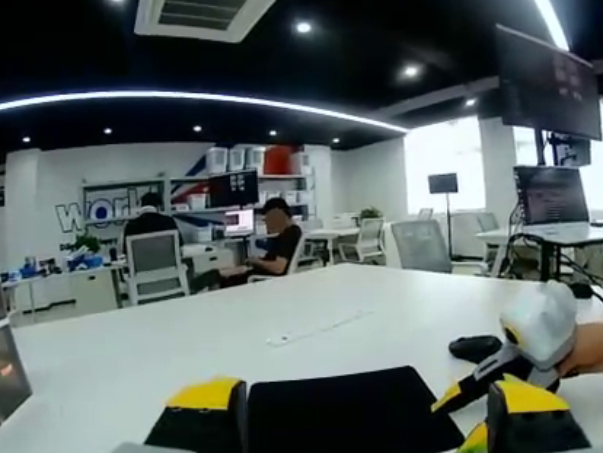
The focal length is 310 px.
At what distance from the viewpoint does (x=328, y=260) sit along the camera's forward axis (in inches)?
165.13

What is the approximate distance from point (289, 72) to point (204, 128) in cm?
216.5

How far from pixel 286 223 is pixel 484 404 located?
2158 millimetres

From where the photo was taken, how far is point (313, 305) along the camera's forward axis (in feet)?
2.740

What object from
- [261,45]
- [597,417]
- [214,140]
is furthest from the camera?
[214,140]

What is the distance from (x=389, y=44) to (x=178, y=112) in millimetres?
3267

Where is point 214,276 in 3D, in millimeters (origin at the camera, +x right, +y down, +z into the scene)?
(-696, 379, 2342)

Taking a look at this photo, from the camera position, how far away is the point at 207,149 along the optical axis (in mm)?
5363

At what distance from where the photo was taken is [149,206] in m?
2.313

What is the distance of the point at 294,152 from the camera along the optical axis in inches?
236.79

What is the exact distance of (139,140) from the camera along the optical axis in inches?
181.35

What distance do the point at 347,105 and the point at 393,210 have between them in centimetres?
219.7

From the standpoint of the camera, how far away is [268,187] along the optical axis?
5735 millimetres

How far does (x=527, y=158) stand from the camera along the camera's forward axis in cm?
375.4

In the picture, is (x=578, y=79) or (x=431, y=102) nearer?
(x=578, y=79)

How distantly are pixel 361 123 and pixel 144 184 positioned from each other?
3973 mm

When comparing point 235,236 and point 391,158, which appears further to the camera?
point 391,158

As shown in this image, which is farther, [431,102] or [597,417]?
[431,102]

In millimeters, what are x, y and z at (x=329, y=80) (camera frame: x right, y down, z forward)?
(304, -1952, 3783)

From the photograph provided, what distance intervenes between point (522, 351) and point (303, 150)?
6.028 m

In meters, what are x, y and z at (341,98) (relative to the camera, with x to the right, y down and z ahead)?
(0.546, -1.975, 4.409)

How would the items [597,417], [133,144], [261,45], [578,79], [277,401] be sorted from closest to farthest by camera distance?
[597,417] → [277,401] → [578,79] → [261,45] → [133,144]

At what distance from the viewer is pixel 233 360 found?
1.705ft
